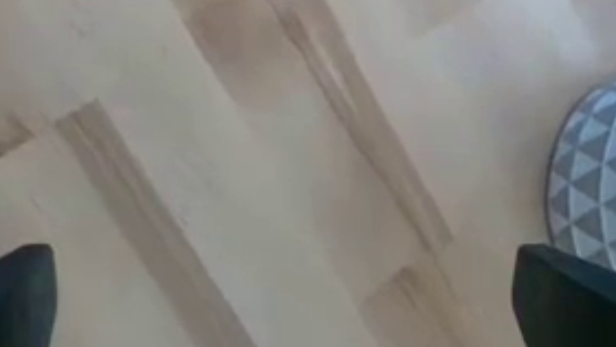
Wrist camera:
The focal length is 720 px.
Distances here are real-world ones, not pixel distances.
The Euclidean distance from the spot at <201, 328> to the spot at <260, 121> measures 8.4 centimetres.
From the lens, the spot at <427, 203> is about 32.0 centimetres away.
The range from the camera to the spot at <260, 121> is 28.6 centimetres.
The camera depth at the spot at <324, 62> is 29.8 centimetres.
The camera sees the spot at <58, 27> at a depth of 25.1 centimetres.
In this image, the depth of the spot at <201, 328> is roughly 27.4 centimetres.
The estimated depth of the spot at <124, 174> from the camera is 26.1 centimetres.
Relative to the camera, the spot at <306, 124> sits at a depth of 29.4 centimetres.
